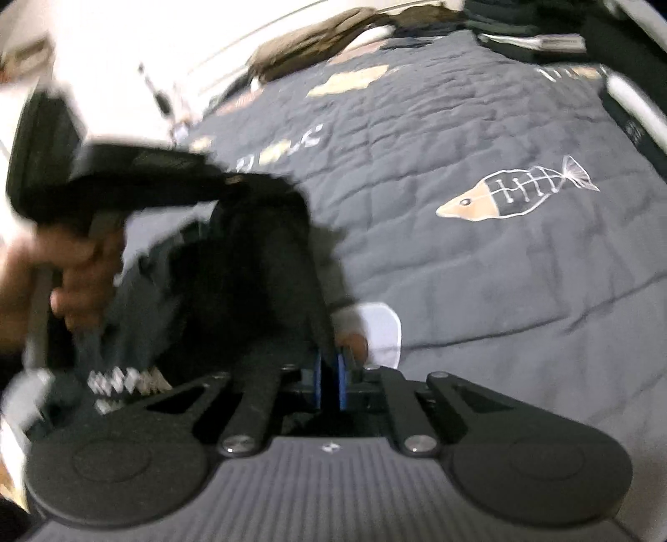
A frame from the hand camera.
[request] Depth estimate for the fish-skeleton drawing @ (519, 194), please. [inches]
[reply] 7.8 in
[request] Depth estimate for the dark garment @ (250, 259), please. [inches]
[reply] 7.6 in
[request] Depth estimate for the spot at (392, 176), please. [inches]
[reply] 11.4 in
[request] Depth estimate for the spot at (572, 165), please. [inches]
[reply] 7.4 in
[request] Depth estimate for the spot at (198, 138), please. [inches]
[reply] 39.9 in
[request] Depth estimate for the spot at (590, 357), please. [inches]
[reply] 4.3 in
